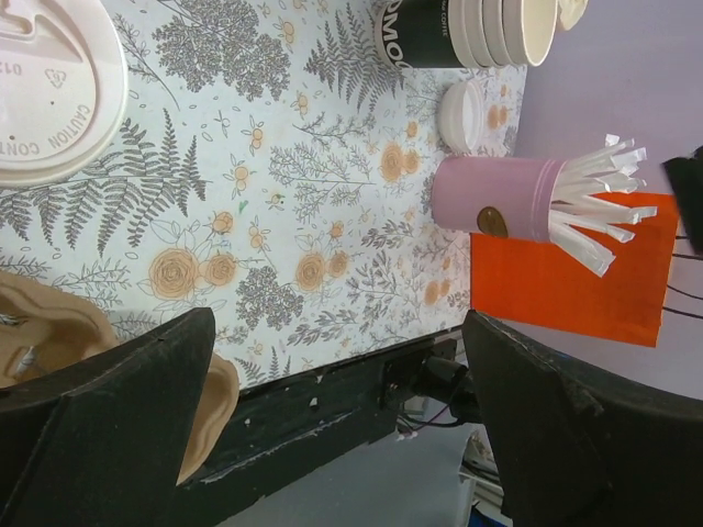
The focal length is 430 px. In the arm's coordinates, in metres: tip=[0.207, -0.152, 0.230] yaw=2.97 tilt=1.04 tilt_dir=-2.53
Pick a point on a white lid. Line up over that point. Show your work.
White lid: at (62, 65)
Spot straight below the gripper: (91, 248)
Error right in the picture: about -0.044 m
Error up in the picture: about 0.089 m
Picture right, in the arm's axes = (cos(yaw), sin(yaw)) = (cos(2.97), sin(2.97)) = (-0.985, 0.171)
Picture up, in the arm's axes = (-sin(yaw), cos(yaw)) = (-0.171, -0.985)
Move = error right * picture right + error up * picture up = -0.044 * (-0.985, 0.171) + 0.089 * (-0.171, -0.985) = (0.028, -0.095) m
New position = tip + move = (0.207, -0.152) + (0.028, -0.095) = (0.235, -0.247) m
Length of the move = sqrt(0.028^2 + (-0.095)^2) = 0.099 m
Lined up to begin with (within 0.02 m)? 0.099 >= 0.02, so no
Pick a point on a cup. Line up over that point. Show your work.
Cup: at (497, 197)
Spot straight below the gripper: (91, 248)
Error right in the picture: about 0.426 m
Error up in the picture: about 0.020 m
Picture right, in the arm's axes = (cos(yaw), sin(yaw)) = (cos(2.97), sin(2.97)) = (-0.985, 0.171)
Picture up, in the arm's axes = (-sin(yaw), cos(yaw)) = (-0.171, -0.985)
Move = error right * picture right + error up * picture up = 0.426 * (-0.985, 0.171) + 0.020 * (-0.171, -0.985) = (-0.423, 0.053) m
New position = tip + move = (0.207, -0.152) + (-0.423, 0.053) = (-0.216, -0.099) m
Length of the move = sqrt((-0.423)^2 + 0.053^2) = 0.426 m
Lined up to begin with (within 0.02 m)? 0.426 >= 0.02, so no
